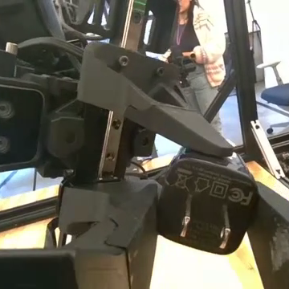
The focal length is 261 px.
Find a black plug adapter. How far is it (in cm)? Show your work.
Location: (206, 200)
Edge pixels: (162, 191), (252, 216)
Size in pixels = √((252 − 162)² + (216 − 191)²) = 93 px
Actual size ≈ 3.3 cm
Depth = focal length × actual size ÷ size in pixels = 261 × 3.3 ÷ 93 = 9.3 cm
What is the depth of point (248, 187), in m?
0.09
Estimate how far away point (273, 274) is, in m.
0.08
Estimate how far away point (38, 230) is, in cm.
58.7
